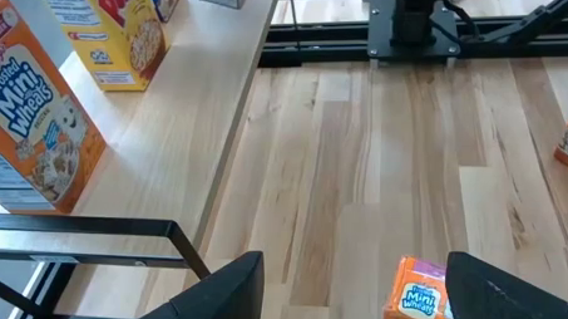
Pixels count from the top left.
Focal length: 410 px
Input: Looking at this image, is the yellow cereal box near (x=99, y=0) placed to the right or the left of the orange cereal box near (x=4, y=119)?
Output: right
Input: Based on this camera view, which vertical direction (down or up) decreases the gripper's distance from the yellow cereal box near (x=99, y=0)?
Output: up
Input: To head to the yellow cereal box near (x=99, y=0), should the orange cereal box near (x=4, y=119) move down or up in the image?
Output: up
